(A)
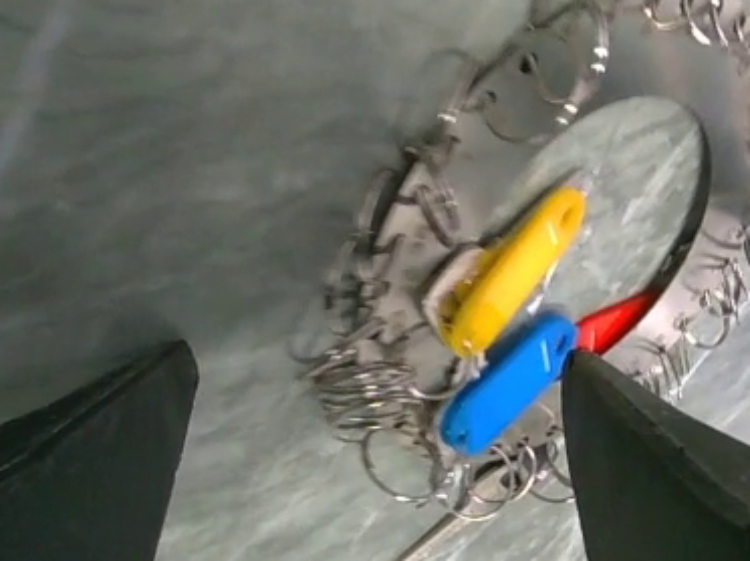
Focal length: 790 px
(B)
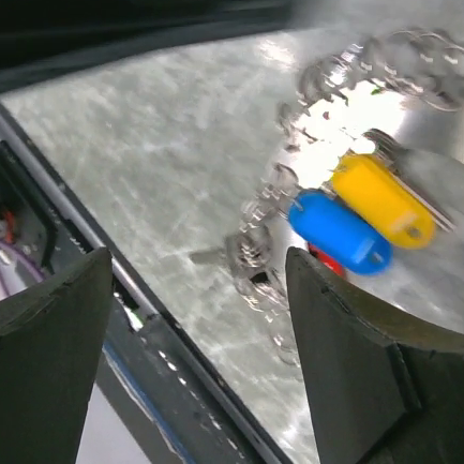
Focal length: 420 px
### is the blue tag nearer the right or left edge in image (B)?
right

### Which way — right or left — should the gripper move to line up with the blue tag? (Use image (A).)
right

